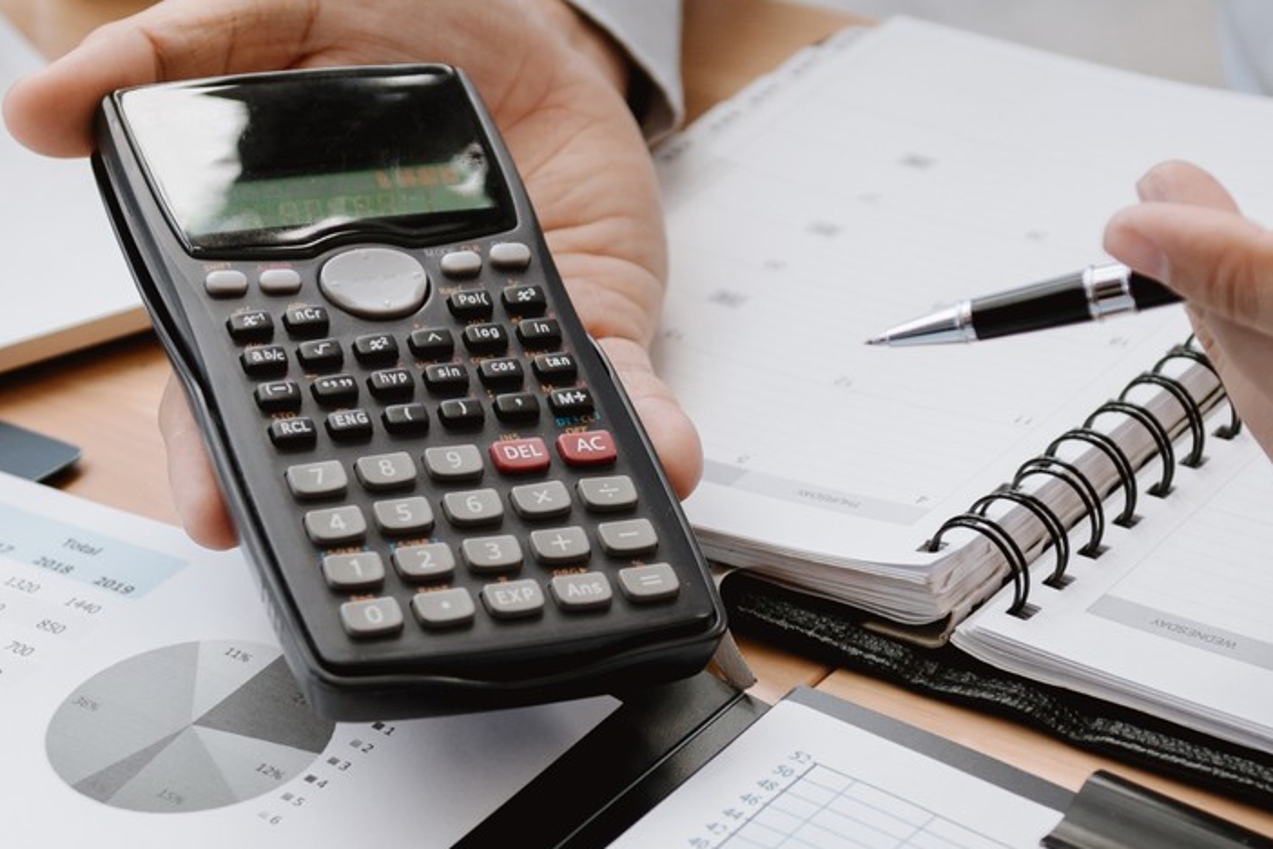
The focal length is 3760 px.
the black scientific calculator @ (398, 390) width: 7.0cm
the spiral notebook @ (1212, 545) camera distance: 68.8cm
